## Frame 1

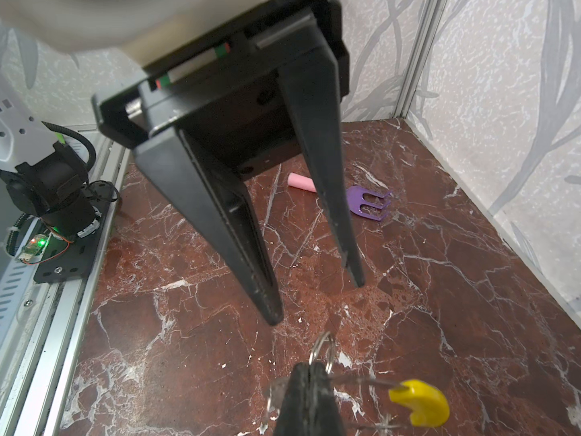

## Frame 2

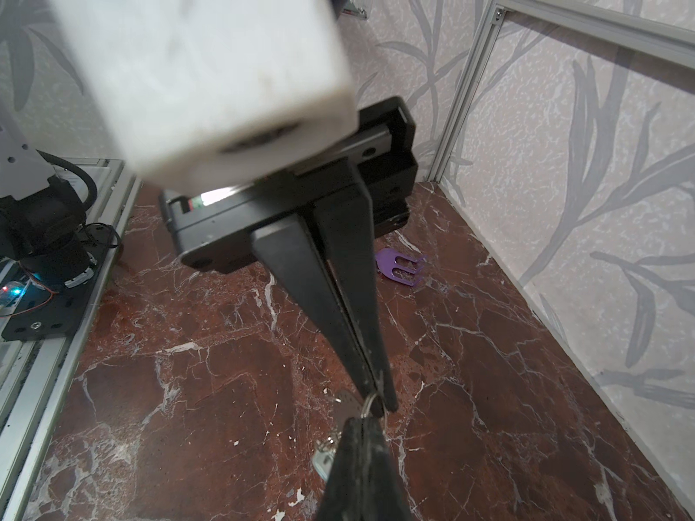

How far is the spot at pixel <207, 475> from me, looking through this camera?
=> 31.2cm.
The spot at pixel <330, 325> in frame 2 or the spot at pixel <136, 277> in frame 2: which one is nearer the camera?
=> The spot at pixel <330, 325> in frame 2.
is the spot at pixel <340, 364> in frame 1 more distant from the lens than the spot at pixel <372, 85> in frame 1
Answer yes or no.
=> No.
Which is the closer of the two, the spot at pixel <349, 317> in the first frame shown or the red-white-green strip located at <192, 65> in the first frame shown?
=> The red-white-green strip located at <192, 65> in the first frame shown.
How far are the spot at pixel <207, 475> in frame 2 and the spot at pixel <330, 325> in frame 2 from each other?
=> 31.2cm.
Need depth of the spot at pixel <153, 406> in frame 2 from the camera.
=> 34.9cm.
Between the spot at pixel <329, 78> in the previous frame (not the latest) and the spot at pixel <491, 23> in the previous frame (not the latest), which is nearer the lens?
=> The spot at pixel <329, 78> in the previous frame (not the latest).
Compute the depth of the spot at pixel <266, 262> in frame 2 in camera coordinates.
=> 10.6cm.
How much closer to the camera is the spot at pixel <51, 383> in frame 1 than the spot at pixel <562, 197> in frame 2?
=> 17.8cm.
